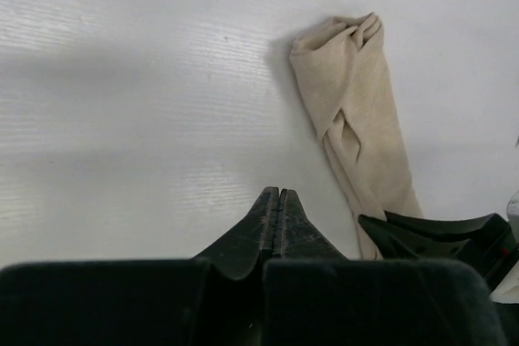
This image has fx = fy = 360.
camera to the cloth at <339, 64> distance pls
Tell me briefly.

Measured from the camera, the cloth at <339, 64> is 26.9 cm away.

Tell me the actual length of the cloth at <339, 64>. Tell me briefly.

Lengthwise, the cloth at <339, 64> comes in at around 17.1 cm.

